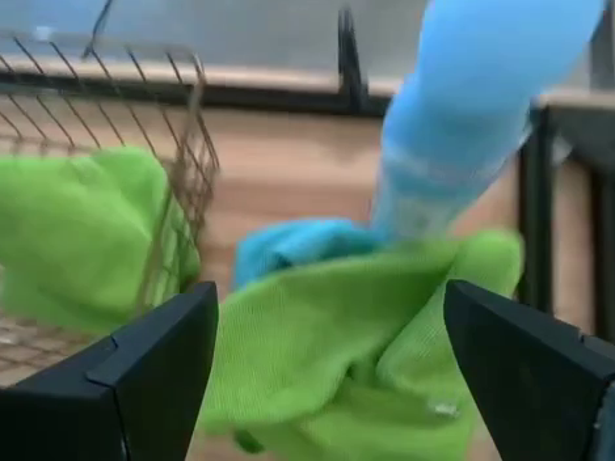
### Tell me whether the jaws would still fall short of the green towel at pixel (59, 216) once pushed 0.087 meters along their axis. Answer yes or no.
yes

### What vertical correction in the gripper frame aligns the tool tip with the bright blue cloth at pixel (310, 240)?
down by 0.057 meters

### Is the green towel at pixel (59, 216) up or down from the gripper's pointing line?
down

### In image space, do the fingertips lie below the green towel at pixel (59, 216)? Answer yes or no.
yes

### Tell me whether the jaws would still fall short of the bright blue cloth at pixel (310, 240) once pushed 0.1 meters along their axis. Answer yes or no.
yes

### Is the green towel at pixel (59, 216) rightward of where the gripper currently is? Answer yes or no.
no

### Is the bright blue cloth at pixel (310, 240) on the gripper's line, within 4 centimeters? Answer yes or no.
no

